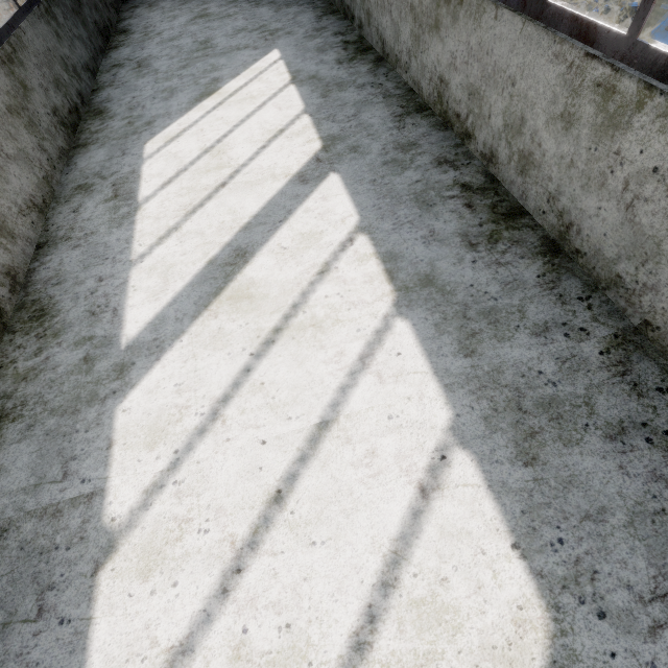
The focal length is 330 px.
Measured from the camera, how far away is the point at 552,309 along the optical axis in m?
1.70

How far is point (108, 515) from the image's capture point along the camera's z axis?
148 cm

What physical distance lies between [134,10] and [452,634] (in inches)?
375

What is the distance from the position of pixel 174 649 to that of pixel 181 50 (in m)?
6.30

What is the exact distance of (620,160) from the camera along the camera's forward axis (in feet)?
4.70

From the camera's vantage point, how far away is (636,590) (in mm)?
1108

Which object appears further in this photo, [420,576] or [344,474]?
[344,474]

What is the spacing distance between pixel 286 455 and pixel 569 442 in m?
1.19

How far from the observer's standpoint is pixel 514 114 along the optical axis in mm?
1959

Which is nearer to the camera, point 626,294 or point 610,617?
point 610,617

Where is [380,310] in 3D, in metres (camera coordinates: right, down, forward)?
(0.26, -0.13, 1.85)

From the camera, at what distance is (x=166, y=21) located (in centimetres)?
549

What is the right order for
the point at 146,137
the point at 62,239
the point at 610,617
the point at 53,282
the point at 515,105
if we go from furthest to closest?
the point at 146,137, the point at 62,239, the point at 53,282, the point at 515,105, the point at 610,617

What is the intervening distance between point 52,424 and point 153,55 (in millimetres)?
5342

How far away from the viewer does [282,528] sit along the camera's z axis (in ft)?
4.44

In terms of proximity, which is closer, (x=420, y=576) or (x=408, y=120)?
(x=420, y=576)

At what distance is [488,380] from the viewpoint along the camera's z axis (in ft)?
5.10

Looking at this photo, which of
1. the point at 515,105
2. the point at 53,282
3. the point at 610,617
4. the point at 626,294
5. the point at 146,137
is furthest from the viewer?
the point at 146,137

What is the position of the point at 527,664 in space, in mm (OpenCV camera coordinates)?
(611, 1043, 1055)

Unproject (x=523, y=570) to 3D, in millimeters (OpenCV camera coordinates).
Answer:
(667, 833, 1177)

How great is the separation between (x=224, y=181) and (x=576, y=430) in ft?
9.42

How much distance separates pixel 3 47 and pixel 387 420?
4.54 metres

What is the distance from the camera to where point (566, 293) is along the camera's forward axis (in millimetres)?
1737
